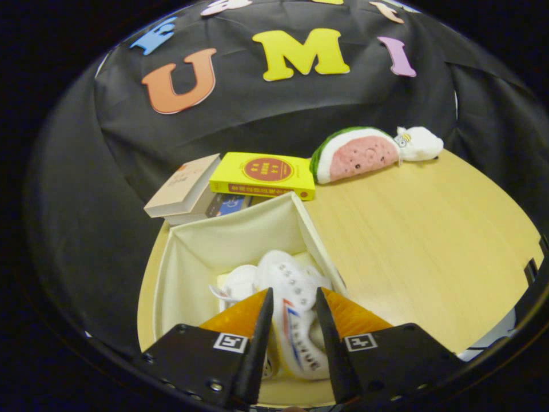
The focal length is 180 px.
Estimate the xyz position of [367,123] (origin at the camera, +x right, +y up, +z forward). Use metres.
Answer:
(0.400, 0.429, 0.671)

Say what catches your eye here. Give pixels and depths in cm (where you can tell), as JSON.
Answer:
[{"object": "white shoe", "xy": [295, 309]}, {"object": "watermelon plush", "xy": [355, 154], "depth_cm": 44.2}, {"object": "dark book", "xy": [229, 203], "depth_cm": 46.8}, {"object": "tan book", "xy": [183, 186], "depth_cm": 47.0}, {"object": "yellow book", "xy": [264, 175], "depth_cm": 47.1}, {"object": "small white plush", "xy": [420, 142], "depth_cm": 42.8}]

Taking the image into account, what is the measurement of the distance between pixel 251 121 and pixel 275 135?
12.1cm

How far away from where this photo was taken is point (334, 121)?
662 millimetres

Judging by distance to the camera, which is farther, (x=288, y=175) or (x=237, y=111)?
(x=237, y=111)

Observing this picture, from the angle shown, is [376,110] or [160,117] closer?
[160,117]

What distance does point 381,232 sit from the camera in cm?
33.3

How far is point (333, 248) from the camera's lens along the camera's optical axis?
0.342m

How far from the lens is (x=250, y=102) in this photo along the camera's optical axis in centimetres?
59.8

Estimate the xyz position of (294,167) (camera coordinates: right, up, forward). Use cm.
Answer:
(5.4, 12.6, 51.4)

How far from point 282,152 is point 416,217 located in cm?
57.7

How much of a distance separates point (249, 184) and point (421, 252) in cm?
42.2

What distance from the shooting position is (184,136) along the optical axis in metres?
0.645

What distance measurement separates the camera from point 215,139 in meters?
0.675

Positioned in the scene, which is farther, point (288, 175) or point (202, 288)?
point (288, 175)

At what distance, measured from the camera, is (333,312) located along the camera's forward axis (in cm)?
9.4

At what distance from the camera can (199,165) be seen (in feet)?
1.892

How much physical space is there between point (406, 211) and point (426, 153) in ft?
0.986
